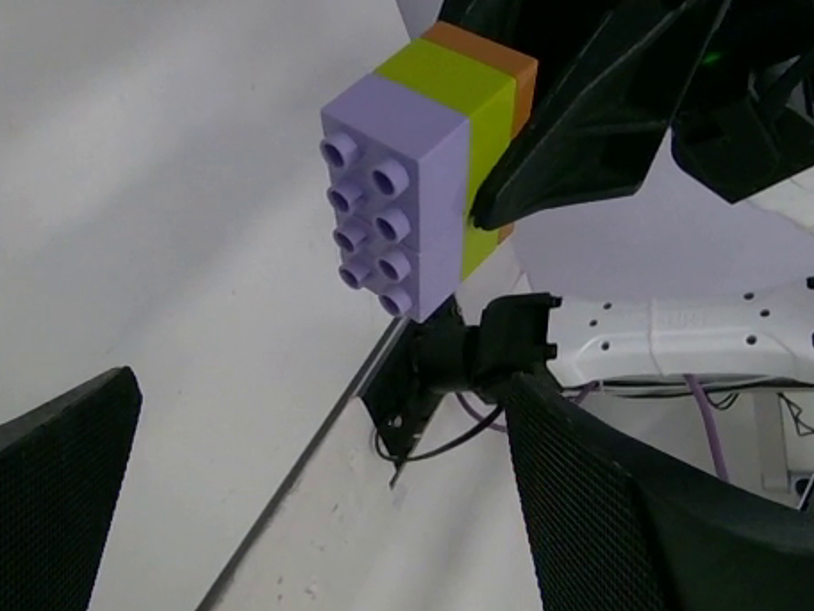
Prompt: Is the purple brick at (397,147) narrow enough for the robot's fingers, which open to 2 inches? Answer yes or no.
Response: yes

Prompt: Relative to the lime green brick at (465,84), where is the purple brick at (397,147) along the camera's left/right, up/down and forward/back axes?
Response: left: 0.7 inches, then down: 0.7 inches, then back: 0.5 inches

